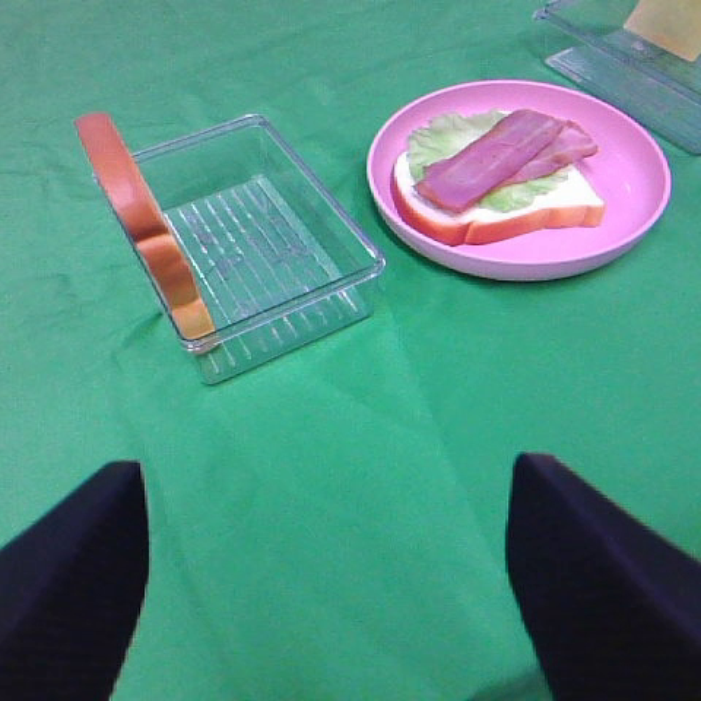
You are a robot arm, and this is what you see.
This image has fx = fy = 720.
Best lateral move for the gripper to line up with the sandwich: right.
to line up with the gripper, the bacon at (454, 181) should go in the frame to the left.
